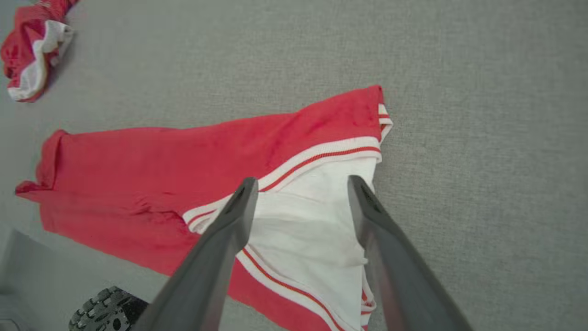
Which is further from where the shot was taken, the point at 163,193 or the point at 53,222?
the point at 53,222

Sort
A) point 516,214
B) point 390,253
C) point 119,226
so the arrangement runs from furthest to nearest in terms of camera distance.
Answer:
point 119,226 > point 516,214 > point 390,253

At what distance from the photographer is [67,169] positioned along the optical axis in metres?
0.276

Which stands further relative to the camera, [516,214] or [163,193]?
[163,193]

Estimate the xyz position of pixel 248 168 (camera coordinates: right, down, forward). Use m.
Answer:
(-0.039, 0.003, 0.195)

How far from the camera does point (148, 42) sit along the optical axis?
0.974 feet

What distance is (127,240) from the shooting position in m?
0.227

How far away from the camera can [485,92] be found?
167mm

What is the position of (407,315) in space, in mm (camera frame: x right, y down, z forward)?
(28, 37, 55)

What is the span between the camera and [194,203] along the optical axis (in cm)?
20.1

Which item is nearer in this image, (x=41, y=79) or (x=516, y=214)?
(x=516, y=214)

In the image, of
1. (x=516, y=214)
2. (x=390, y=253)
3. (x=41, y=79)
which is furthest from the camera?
(x=41, y=79)

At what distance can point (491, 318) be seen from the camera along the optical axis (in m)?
0.141

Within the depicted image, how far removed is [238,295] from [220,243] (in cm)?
14.7

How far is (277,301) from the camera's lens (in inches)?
7.00

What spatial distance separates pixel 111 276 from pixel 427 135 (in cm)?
36.1

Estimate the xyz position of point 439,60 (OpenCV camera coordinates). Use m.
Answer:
(0.119, -0.085, 0.182)

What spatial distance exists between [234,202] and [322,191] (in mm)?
78

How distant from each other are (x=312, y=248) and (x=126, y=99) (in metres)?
0.293

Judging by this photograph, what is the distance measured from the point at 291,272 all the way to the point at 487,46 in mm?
236

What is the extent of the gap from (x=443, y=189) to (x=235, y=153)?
165 mm

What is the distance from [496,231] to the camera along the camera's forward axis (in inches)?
5.84

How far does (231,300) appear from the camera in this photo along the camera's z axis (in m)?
0.200
